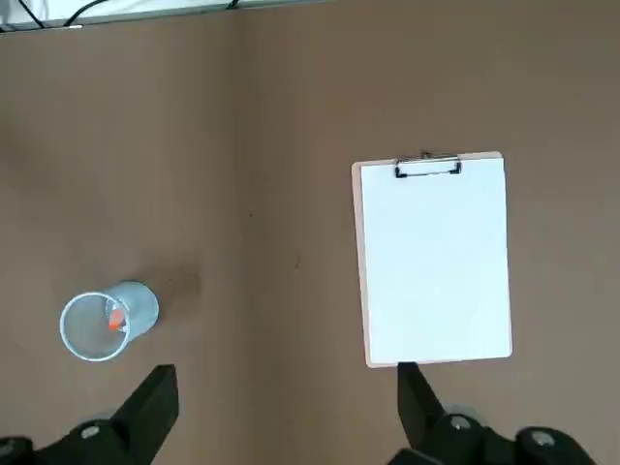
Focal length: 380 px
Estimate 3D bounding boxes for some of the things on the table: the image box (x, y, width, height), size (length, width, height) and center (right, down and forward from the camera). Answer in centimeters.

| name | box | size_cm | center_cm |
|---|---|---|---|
| translucent plastic cup | [59, 282, 100, 79] | [9.3, 8.8, 9.5] | [-27.1, 11.9, 52.3] |

